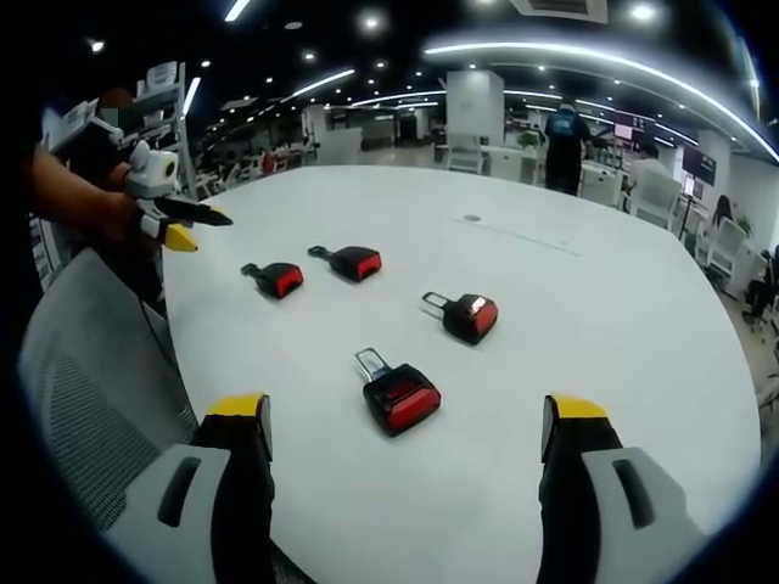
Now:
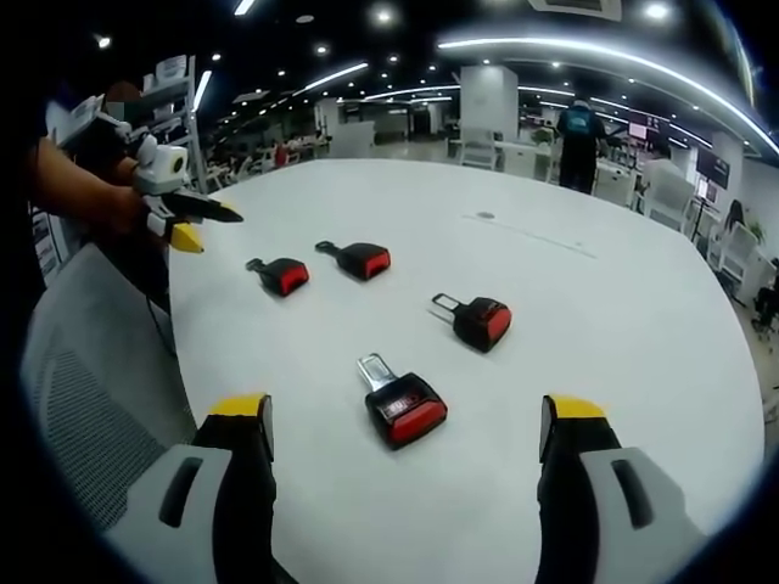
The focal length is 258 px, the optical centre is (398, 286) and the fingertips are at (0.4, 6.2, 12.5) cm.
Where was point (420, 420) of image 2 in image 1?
[416, 406]
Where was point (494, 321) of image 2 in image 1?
[481, 316]
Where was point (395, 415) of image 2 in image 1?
[392, 402]
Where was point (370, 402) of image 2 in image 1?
[368, 391]
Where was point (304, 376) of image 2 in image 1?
[303, 372]
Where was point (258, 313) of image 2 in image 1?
[255, 316]
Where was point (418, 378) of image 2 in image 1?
[412, 369]
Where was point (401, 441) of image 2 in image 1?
[398, 427]
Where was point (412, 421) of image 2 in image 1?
[408, 407]
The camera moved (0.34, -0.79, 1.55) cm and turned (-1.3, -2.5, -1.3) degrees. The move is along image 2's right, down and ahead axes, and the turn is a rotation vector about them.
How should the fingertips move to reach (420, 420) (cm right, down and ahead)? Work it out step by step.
Same point in image 1: (416, 406)
Lens distortion: too large to triangulate
Estimated depth ≈ 16.8 cm
Right of the camera ≈ 1.6 cm
Down from the camera ≈ 9.7 cm
Offset = (right, down, depth) − fingertips = (1.6, 9.7, 16.8) − (0.4, 6.2, 12.5) = (1.2, 3.5, 4.3) cm
If I closed now, would that point be between the fingertips? no
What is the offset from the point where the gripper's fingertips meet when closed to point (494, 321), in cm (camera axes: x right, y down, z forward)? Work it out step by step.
Same point in image 1: (481, 316)
Lens distortion: small
With the camera's turn undone = (481, 316) rotated by (1.3, 2.5, 1.3) degrees = (493, 313)
Disparity in y = 313 − 321 = -8 px, too small to triangulate
Estimated depth ≈ 24.1 cm
Right of the camera ≈ 9.5 cm
Down from the camera ≈ 3.5 cm
Offset = (right, down, depth) − fingertips = (9.5, 3.5, 24.1) − (0.4, 6.2, 12.5) = (9.1, -2.7, 11.6) cm
If I closed now, would that point be between the fingertips? no
